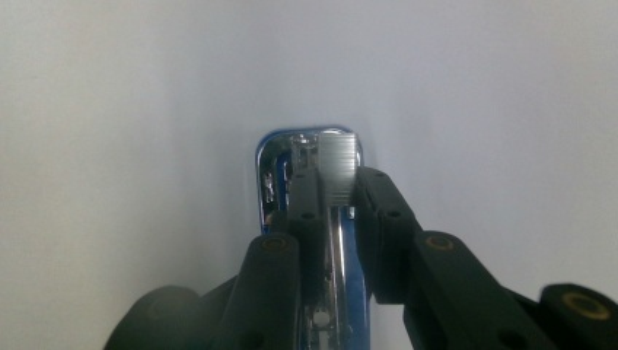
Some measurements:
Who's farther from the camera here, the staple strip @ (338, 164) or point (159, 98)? point (159, 98)
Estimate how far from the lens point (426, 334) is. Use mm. 61 mm
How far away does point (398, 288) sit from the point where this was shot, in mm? 76 mm
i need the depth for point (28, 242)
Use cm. 17.8 cm
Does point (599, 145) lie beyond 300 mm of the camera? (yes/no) no
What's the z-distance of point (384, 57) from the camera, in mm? 176 mm
